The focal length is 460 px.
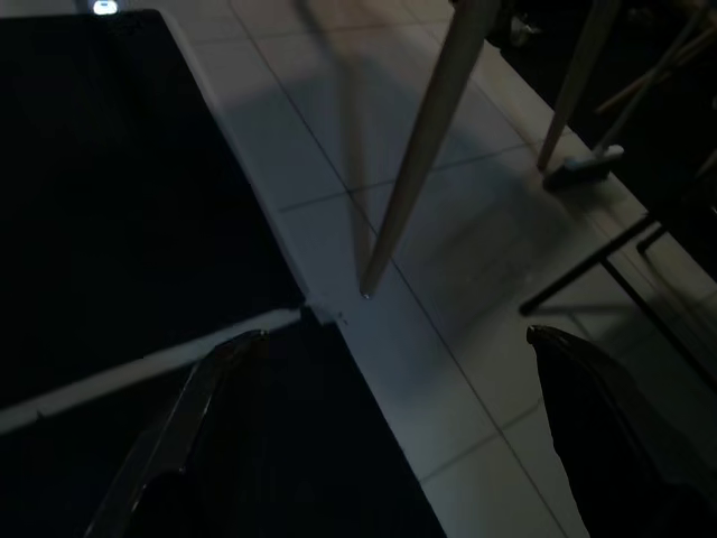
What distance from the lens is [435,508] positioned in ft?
2.192

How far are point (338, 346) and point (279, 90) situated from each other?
661 mm

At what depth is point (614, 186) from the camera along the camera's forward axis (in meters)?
1.190

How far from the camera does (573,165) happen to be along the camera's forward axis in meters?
1.078

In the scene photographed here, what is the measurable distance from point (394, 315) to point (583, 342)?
0.735 m

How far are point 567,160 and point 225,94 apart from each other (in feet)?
2.679

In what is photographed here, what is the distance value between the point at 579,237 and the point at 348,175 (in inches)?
21.70

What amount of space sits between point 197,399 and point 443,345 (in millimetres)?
772

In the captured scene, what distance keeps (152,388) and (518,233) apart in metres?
0.778

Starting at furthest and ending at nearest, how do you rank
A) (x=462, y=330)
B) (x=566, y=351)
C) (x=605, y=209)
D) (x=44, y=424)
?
1. (x=605, y=209)
2. (x=462, y=330)
3. (x=44, y=424)
4. (x=566, y=351)

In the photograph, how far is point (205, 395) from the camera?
2.99 inches

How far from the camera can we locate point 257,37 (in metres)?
1.179

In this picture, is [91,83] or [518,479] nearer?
[518,479]

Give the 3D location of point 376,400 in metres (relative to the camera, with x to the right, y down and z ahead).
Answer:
(0.029, 0.219, 0.733)

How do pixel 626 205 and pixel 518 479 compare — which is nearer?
pixel 518 479

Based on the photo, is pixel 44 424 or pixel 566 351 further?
pixel 44 424

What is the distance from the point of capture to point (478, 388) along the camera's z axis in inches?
31.09

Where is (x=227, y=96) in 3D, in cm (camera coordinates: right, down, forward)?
(-30.0, -38.3, 104.0)

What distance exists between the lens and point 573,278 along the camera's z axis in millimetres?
835

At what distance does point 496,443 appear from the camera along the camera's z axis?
0.745 meters

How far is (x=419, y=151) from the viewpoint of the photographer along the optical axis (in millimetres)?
618

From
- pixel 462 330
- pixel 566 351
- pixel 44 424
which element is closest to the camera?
pixel 566 351

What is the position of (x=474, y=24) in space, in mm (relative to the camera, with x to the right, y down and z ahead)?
(129, -269, 508)
